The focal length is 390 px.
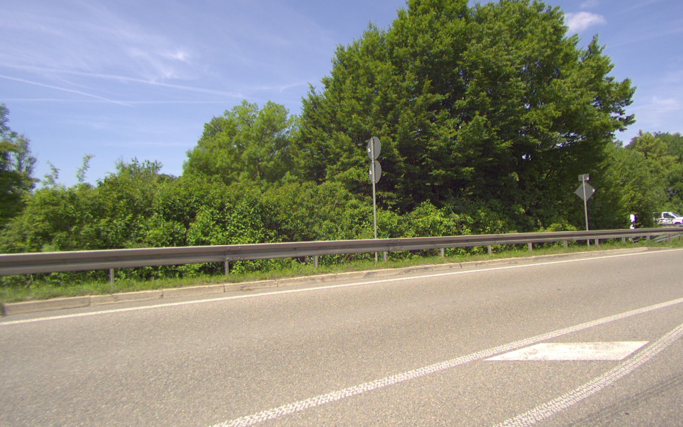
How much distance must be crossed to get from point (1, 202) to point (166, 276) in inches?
150

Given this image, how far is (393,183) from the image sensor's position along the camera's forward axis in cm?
1629

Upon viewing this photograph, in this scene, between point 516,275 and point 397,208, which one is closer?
point 516,275

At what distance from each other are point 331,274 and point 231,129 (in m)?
21.5

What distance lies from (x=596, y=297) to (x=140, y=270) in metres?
9.12

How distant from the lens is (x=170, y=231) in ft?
30.9

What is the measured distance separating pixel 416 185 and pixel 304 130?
17.1ft

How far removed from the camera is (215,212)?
10.1m

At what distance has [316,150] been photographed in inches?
618

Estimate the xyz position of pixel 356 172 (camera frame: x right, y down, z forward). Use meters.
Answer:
(0.54, -1.38, 13.64)

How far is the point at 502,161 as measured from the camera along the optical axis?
16733 millimetres

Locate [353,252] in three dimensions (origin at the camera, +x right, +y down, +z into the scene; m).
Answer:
(0.31, 1.04, 11.02)

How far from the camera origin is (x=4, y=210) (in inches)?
326

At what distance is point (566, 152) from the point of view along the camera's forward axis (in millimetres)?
20267

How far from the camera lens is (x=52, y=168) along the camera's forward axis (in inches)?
347

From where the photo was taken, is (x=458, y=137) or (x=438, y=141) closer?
(x=438, y=141)

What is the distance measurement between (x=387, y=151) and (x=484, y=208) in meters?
4.90

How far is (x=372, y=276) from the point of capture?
843 centimetres

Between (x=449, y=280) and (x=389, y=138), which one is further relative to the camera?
(x=389, y=138)

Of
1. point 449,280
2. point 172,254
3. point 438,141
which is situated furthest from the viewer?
point 438,141

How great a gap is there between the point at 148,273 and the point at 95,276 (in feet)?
3.61

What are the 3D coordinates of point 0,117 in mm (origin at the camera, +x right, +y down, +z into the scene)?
(-23913, -6484, 26668)

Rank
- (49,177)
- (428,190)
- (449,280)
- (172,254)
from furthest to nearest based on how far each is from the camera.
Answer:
(428,190), (49,177), (449,280), (172,254)
